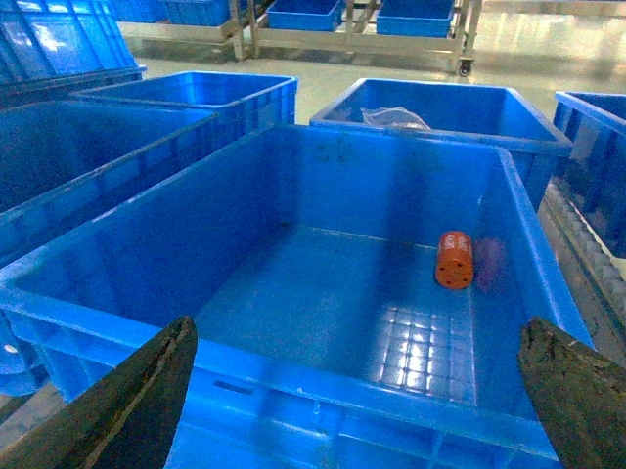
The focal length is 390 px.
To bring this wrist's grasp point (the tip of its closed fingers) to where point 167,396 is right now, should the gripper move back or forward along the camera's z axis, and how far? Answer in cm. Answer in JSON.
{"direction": "back", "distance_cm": 2.1}

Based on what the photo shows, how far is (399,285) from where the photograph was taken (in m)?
0.505

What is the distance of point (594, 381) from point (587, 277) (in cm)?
60.6

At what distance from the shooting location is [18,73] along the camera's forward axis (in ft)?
2.529

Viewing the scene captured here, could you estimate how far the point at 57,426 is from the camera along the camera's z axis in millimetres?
65

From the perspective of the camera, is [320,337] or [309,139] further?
[309,139]

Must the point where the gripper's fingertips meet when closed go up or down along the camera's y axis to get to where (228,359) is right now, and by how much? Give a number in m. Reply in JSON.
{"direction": "down", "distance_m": 0.031}

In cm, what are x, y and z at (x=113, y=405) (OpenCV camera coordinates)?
(-3.7, 2.9, 6.9)

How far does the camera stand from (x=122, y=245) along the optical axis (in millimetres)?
308

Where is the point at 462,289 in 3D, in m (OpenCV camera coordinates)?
(0.182, 0.060, 0.495)

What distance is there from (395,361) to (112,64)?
40.13 inches

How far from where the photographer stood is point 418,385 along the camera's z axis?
14.83 inches

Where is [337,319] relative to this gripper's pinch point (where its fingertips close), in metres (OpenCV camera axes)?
(0.013, 0.067, 0.351)

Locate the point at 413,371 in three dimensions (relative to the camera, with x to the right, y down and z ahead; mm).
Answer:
(95, 130, 390)

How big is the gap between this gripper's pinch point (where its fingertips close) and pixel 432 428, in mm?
81

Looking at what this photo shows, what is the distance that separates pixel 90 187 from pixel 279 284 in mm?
239

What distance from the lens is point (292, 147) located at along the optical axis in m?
0.568

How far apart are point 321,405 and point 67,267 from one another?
199 millimetres

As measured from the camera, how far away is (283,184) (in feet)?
1.969

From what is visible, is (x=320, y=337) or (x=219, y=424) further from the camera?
(x=320, y=337)

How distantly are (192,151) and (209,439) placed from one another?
41.0 cm

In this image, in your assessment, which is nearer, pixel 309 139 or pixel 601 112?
pixel 309 139

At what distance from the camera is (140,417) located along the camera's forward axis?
7.0 centimetres

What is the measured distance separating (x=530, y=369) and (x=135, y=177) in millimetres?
432

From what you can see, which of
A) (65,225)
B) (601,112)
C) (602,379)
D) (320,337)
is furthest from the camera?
(601,112)

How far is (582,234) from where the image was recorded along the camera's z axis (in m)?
0.644

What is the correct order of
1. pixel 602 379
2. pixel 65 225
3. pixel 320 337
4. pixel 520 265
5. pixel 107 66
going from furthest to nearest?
pixel 107 66, pixel 320 337, pixel 65 225, pixel 520 265, pixel 602 379
